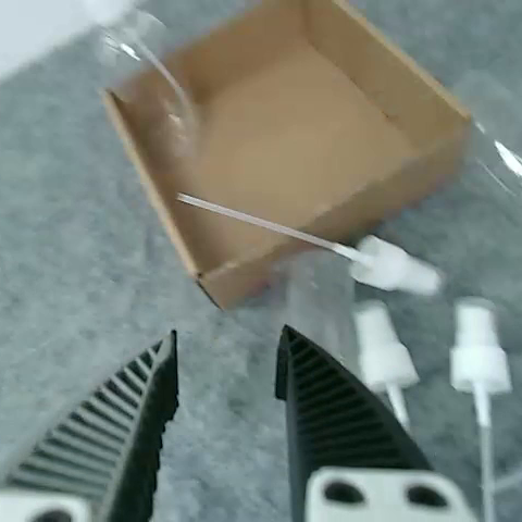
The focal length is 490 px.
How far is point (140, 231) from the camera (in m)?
0.317
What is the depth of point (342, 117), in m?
0.314
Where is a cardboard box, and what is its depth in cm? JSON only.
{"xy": [327, 131], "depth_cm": 31.2}
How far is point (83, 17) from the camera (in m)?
0.423
